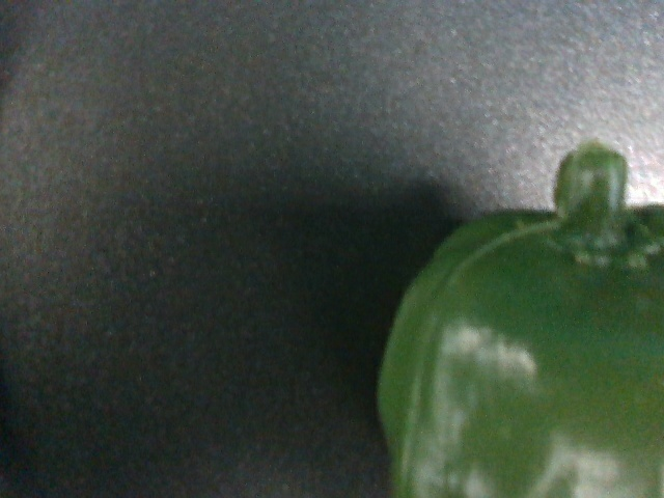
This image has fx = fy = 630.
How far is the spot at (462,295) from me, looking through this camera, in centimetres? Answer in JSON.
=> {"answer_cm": 6.4}
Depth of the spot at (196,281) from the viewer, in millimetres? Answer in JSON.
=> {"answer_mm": 103}
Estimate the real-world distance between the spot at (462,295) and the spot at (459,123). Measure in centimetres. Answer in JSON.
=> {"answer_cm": 4.6}
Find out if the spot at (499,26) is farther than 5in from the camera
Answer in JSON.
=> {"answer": false}
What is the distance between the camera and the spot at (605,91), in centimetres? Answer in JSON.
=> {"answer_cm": 10.1}
